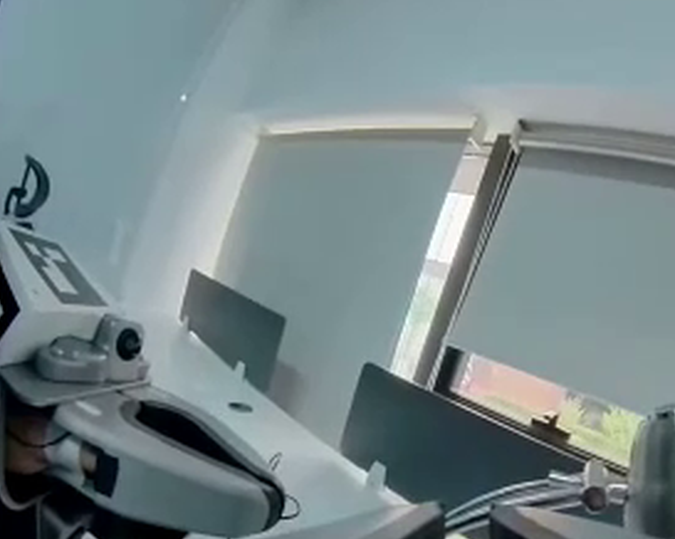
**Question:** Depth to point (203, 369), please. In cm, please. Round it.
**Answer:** 124 cm

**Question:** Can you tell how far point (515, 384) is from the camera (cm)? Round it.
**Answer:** 91 cm

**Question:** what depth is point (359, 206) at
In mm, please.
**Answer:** 1323 mm

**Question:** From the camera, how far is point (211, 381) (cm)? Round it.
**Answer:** 114 cm

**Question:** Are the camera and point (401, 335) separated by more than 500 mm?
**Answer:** yes

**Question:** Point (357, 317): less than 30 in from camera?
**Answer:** no

